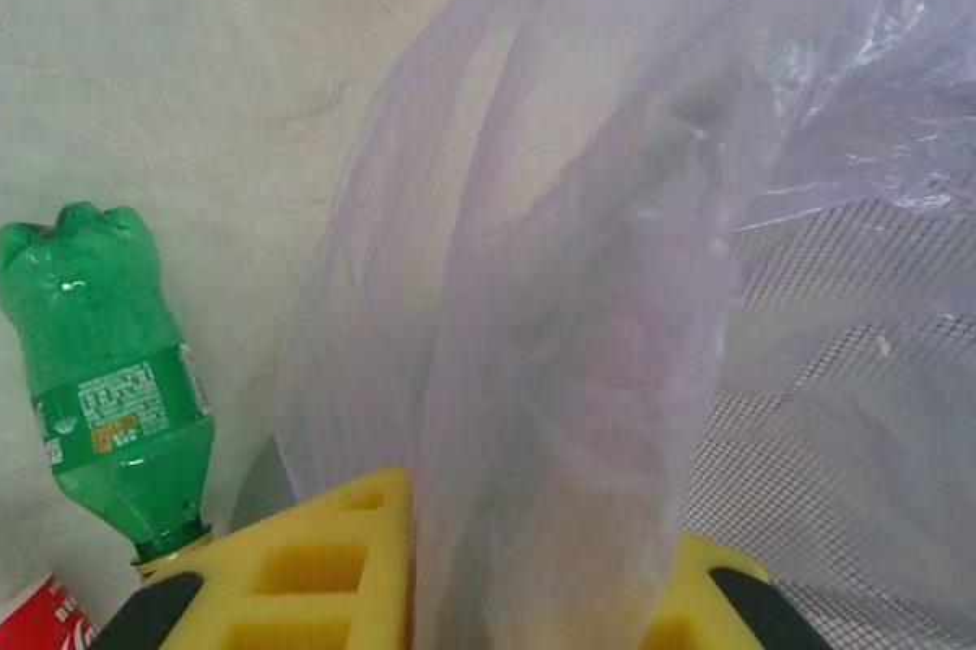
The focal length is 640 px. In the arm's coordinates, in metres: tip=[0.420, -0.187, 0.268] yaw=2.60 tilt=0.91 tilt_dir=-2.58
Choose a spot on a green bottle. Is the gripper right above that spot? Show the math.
Green bottle: at (106, 382)
Spot straight below the gripper: (199, 489)
Error right in the picture ≈ -0.041 m
Error up in the picture ≈ 0.039 m
Picture right, in the arm's axes = (cos(yaw), sin(yaw)) = (cos(2.60), sin(2.60)) = (-0.857, 0.516)
Picture up, in the arm's axes = (-sin(yaw), cos(yaw)) = (-0.516, -0.857)
Move = error right * picture right + error up * picture up = -0.041 * (-0.857, 0.516) + 0.039 * (-0.516, -0.857) = (0.015, -0.055) m
New position = tip + move = (0.420, -0.187) + (0.015, -0.055) = (0.435, -0.242) m
Distance to move = sqrt(0.015^2 + (-0.055)^2) = 0.057 m
Lined up (within 0.02 m)? 0.057 >= 0.02, so no
